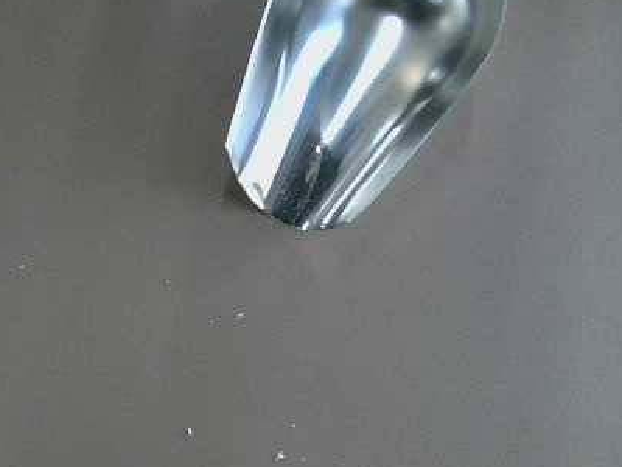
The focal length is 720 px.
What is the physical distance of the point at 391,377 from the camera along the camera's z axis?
1.030ft

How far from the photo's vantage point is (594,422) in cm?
31.3

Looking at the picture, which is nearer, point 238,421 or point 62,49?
point 238,421

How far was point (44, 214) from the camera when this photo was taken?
0.33 metres

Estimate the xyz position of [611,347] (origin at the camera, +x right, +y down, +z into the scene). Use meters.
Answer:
(0.132, 0.050, 0.321)

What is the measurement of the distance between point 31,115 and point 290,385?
0.17m

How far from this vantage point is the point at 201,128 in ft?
1.11

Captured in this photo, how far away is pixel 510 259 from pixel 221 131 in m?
0.14

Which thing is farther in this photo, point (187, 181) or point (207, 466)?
point (187, 181)

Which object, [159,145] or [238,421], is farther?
[159,145]

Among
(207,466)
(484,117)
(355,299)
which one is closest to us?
(207,466)

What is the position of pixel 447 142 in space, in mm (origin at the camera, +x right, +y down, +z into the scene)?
(63, -42, 341)

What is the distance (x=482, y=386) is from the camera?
0.32m

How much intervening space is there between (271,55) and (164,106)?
0.06 meters

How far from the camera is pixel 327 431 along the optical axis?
1.007 feet

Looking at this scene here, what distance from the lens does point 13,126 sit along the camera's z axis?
33.4cm

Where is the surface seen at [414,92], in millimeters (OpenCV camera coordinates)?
(44, -61, 317)

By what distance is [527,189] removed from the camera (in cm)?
33.7

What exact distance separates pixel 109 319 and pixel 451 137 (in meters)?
0.18

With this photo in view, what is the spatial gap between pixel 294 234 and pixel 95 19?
0.14 meters

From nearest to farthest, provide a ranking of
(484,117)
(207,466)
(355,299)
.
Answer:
(207,466)
(355,299)
(484,117)

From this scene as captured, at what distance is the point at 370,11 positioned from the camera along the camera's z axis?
0.33 metres

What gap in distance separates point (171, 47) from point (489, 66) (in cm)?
15.1
